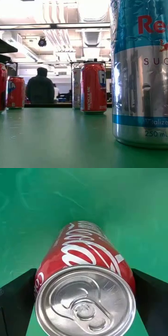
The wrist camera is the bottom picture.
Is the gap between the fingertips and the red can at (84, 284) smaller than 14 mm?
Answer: no
